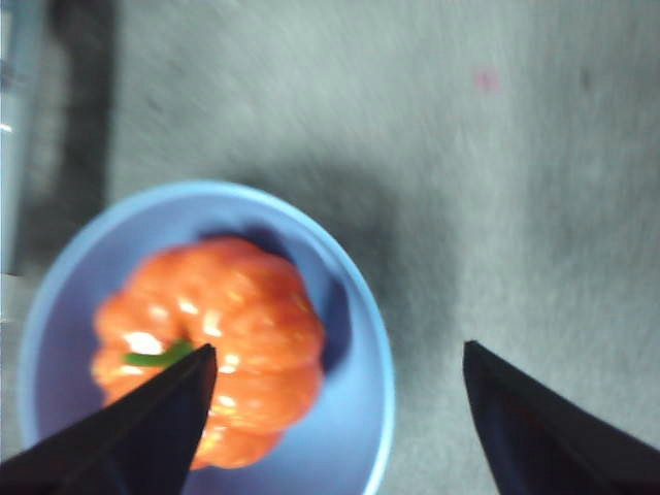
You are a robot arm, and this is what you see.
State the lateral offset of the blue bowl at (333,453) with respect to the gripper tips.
Left 0.3 centimeters
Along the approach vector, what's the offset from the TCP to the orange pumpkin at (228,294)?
Roughly 3.0 centimeters
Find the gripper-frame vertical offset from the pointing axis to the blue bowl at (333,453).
Down 6.3 centimeters
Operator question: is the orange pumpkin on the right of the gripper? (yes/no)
No
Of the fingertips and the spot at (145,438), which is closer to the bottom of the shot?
The spot at (145,438)
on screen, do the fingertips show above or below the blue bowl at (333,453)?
Above
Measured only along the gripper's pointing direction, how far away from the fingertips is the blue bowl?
Roughly 3.0 centimeters
